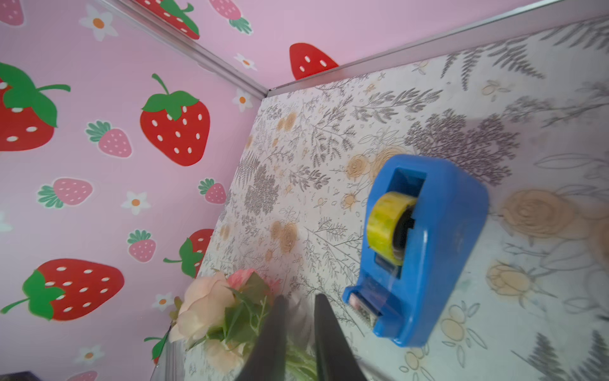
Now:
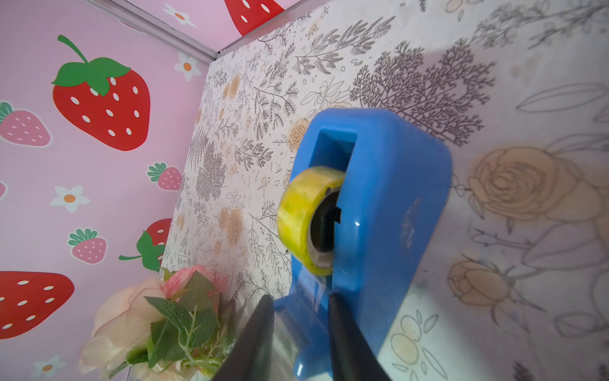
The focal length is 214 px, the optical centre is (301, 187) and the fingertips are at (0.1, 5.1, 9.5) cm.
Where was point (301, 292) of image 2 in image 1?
[374, 281]
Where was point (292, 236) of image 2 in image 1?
[382, 234]
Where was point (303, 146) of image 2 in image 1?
[380, 177]
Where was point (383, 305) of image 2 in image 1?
[437, 293]
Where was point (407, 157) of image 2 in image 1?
[461, 192]
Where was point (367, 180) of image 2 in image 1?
[434, 203]
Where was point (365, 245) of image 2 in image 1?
[431, 245]
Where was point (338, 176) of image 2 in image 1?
[412, 199]
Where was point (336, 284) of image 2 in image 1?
[406, 273]
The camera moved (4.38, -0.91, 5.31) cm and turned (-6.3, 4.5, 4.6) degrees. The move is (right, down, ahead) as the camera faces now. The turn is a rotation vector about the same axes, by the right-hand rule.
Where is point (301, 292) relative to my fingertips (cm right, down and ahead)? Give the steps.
Match in image 1: (374, 281)
Lens distortion: small
Corrected for the turn = (374, 281) rotated by (6.3, -4.5, -4.6) degrees = (359, 247)
Shift in x = 359 − 301 = 58 px
Pixels from centre = 359 − 301 = 58 px
Depth = (focal length × move right − pixels from centre × move ahead) ÷ shift = (214 × 4.38 − 58 × 5.31) ÷ 58 = (937.32 − 307.98) ÷ 58 = 629.34 ÷ 58 = 10.9 cm
Right of the camera ≈ 0.0 cm
Down from the camera ≈ 5.0 cm
Offset = (right, down, depth) − fingertips = (0.0, 5.0, 10.9) − (0.1, 5.1, 9.5) = (-0.1, -0.1, 1.4) cm
Between the fingers? maybe
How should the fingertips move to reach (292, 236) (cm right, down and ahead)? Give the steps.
Match in image 1: (382, 234)
Lens distortion: small
Corrected for the turn = (382, 234) rotated by (6.3, -4.5, -4.6) degrees = (365, 203)
Shift in x = 365 − 292 = 73 px
Pixels from centre = 365 − 301 = 64 px
Depth = (focal length × move right − pixels from centre × move ahead) ÷ shift = (214 × 4.38 − 64 × 5.31) ÷ 73 = (937.32 − 339.84) ÷ 73 = 597.48 ÷ 73 = 8.2 cm
Right of the camera = (x − centre x) × depth ÷ focal length = (292 − 301) × 8.2 ÷ 214 = -0.3 cm
Down from the camera = (y − centre y) × depth ÷ focal length = (236 − 187) × 8.2 ÷ 214 = 1.9 cm
Offset = (right, down, depth) − fingertips = (-0.3, 1.9, 8.2) − (0.1, 5.1, 9.5) = (-0.4, -3.2, -1.3) cm
Between the fingers? no
